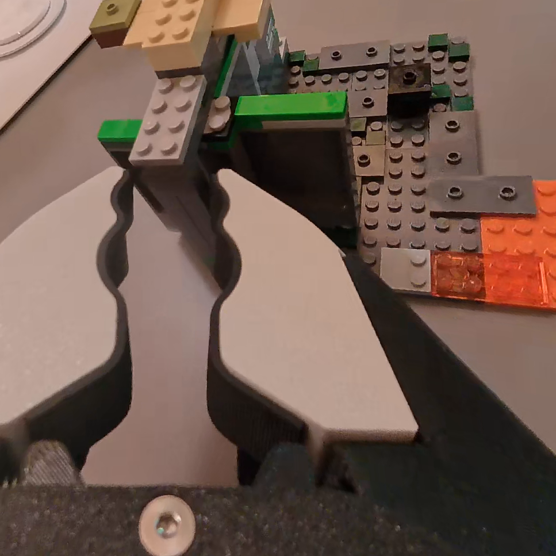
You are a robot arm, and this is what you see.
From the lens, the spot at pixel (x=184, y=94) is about 5.1 inches away.
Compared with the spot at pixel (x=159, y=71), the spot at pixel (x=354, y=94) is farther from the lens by 3.4 inches.
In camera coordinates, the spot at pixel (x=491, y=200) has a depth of 7.4 inches.
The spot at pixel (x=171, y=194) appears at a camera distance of 5.4 inches.
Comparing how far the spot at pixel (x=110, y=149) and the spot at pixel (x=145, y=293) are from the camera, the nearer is the spot at pixel (x=110, y=149).
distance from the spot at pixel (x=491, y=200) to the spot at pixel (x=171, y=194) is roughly 4.7 inches
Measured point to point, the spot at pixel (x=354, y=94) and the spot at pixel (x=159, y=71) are 4.5 inches apart.
